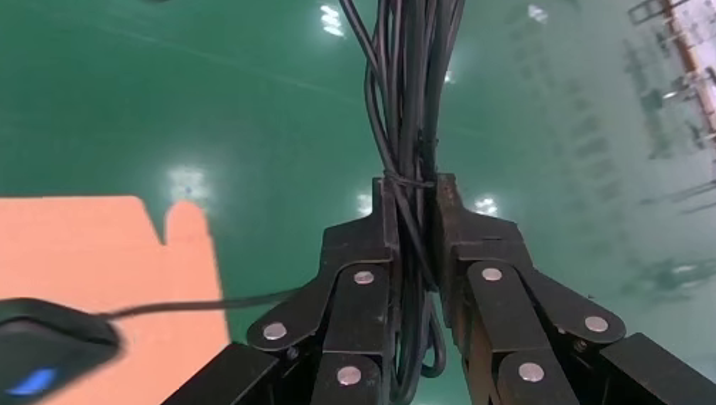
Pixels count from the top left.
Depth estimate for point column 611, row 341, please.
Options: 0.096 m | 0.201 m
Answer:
0.096 m
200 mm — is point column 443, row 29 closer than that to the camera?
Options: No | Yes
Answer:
Yes
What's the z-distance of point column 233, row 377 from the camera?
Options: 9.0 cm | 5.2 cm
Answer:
9.0 cm
